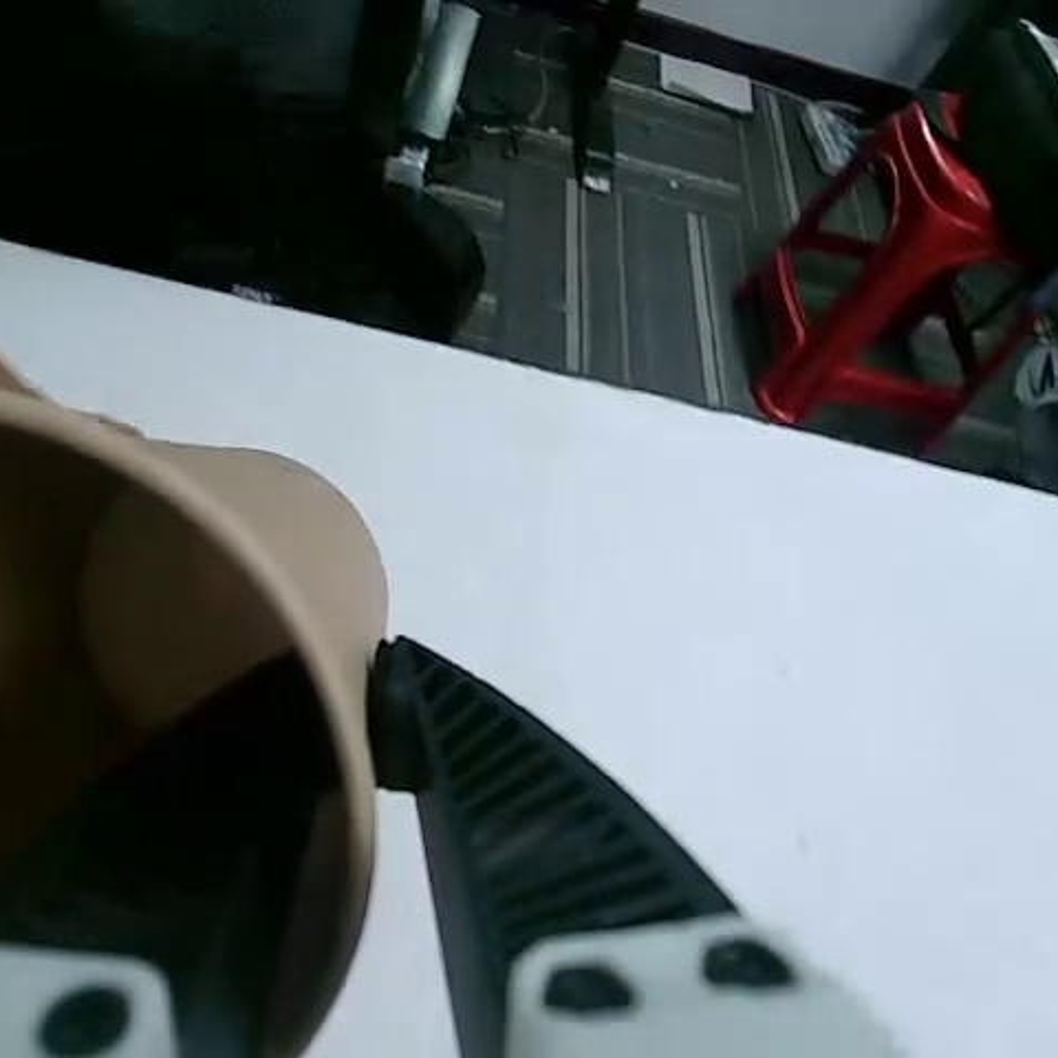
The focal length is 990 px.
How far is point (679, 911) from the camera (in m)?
0.083
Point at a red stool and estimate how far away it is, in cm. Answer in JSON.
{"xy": [942, 230], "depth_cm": 143.1}
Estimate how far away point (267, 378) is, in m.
0.493
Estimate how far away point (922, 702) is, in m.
0.471
